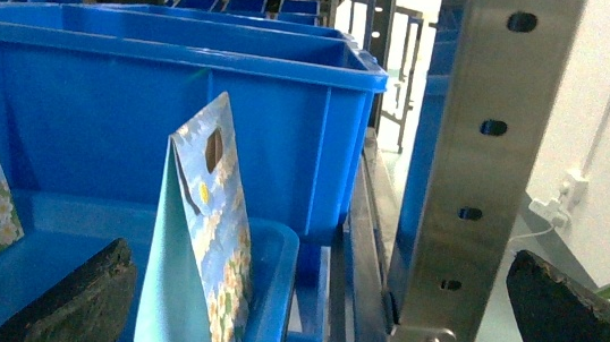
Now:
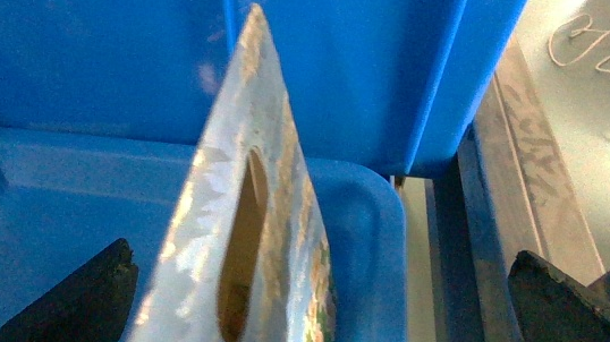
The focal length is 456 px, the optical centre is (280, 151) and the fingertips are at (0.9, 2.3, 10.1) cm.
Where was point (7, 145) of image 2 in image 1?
[43, 200]
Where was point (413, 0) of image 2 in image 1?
[303, 122]
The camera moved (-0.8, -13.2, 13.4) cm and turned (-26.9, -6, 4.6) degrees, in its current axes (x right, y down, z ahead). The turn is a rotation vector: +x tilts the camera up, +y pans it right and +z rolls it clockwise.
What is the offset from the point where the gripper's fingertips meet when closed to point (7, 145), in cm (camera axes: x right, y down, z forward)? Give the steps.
Same point in image 1: (43, 200)
Lens distortion: small
With the camera's turn undone = (43, 200) rotated by (26.9, 6, -4.6) degrees = (87, -1)
Parallax in y = -1 - 145 = -146 px
Pixels from centre = -1 - 151 = -152 px
Depth = (focal length · move down - pixels from centre · move ahead) / parallax = (456 · (-13.2) - (-152) · 13.4) / (-146) = (-6019.2 - (-2036.8)) / (-146) = -3982.4 / (-146) = 27.3 cm
Right of the camera ≈ -16.5 cm
Down from the camera ≈ -0.4 cm
From the fingertips = (right, down, depth) - fingertips = (-16.5, -0.4, 27.3) - (0.9, 2.3, 10.1) = (-17.4, -2.7, 17.2) cm
Is that point where the fingertips would close? no
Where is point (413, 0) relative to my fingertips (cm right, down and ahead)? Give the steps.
Same point in image 1: (303, 122)
Lens distortion: small
With the camera's turn undone = (303, 122) rotated by (26.9, 6, -4.6) degrees = (347, -124)
Parallax in y = -124 - 0 = -124 px
Pixels from centre = -124 - 151 = -275 px
Depth = (focal length · move down - pixels from centre · move ahead) / parallax = (456 · (-13.2) - (-275) · 13.4) / (-124) = (-6019.2 - (-3685)) / (-124) = -2334.2 / (-124) = 18.8 cm
Right of the camera = (x - centre x) · depth / focal length = (413 - 280) · 18.8 / 456 = 5.5 cm
Down from the camera = (y - centre y) · depth / focal length = (0 - 151) · 18.8 / 456 = -6.2 cm
From the fingertips = (right, down, depth) - fingertips = (5.5, -6.2, 18.8) - (0.9, 2.3, 10.1) = (4.6, -8.5, 8.7) cm
Is that point where the fingertips would close? no
